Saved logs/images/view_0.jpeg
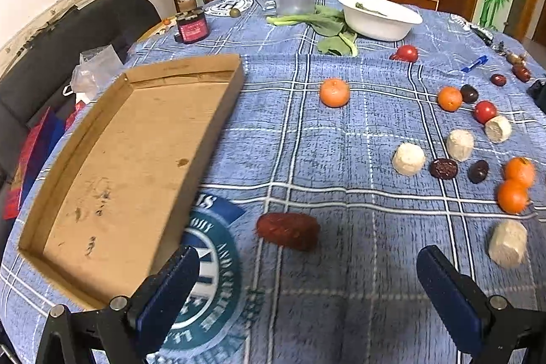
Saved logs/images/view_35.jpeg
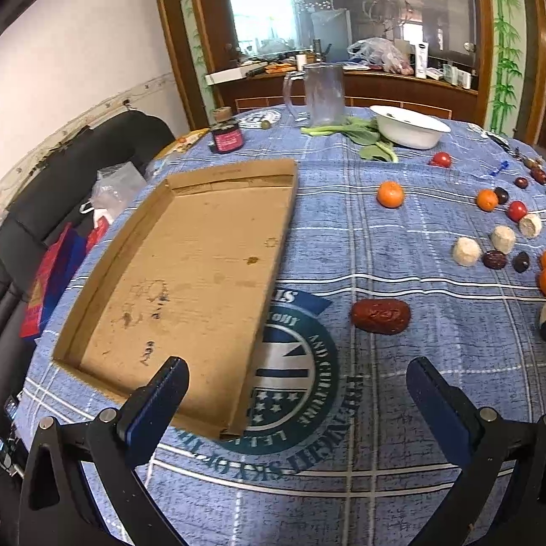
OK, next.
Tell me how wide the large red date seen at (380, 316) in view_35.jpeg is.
Approx. 1.0in.

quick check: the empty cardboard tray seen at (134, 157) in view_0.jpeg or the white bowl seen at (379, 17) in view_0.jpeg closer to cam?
The empty cardboard tray.

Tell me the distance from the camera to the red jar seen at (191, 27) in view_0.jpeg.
Approx. 15.2in.

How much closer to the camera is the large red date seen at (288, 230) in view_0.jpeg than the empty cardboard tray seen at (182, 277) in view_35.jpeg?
2.8in.

